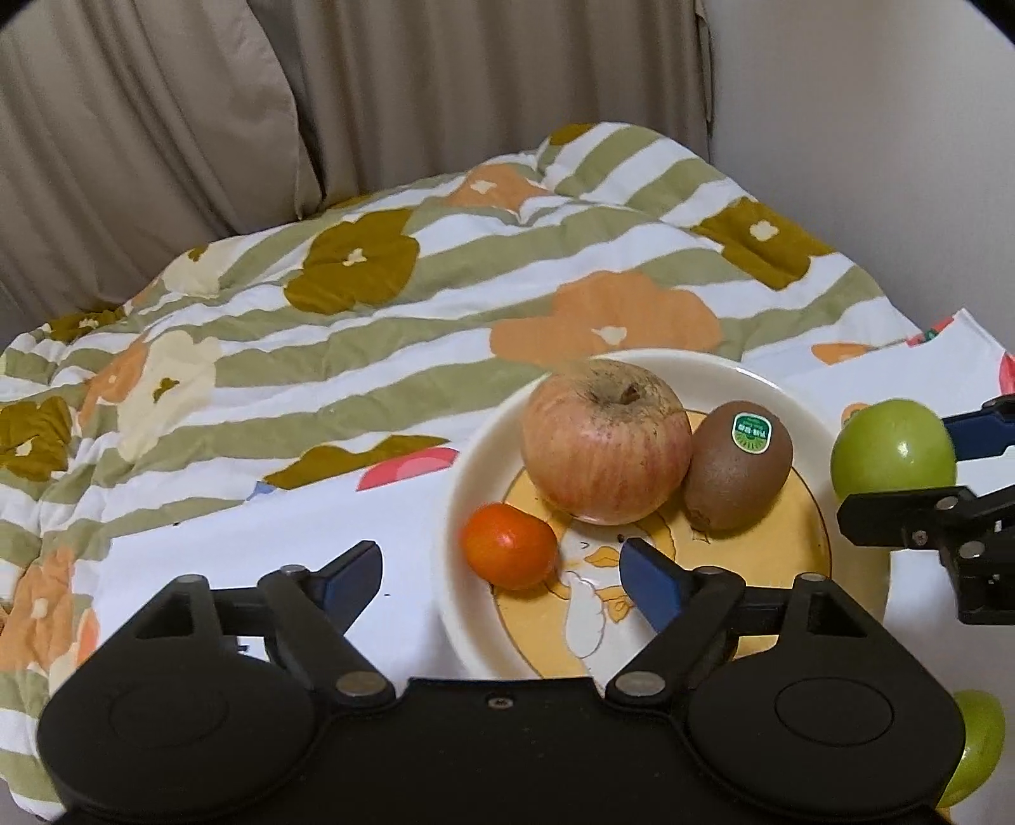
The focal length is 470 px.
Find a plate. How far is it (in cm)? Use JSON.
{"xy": [572, 626], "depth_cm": 18.5}
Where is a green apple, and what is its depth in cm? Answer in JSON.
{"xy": [893, 445], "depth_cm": 11.6}
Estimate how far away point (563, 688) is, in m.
0.062
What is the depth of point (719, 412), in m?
0.198
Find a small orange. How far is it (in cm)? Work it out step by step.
Position in the image: (509, 545)
Edge pixels: (464, 527), (552, 568)
Size in the image = sqrt((552 - 464)^2 + (568 - 527)^2) = 97 px
True size ≈ 3.9 cm
Distance = focal length * true size / size in the image = 470 * 3.9 / 97 = 18.9 cm
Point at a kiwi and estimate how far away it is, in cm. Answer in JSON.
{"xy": [741, 448], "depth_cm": 18.1}
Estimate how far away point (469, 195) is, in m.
0.837
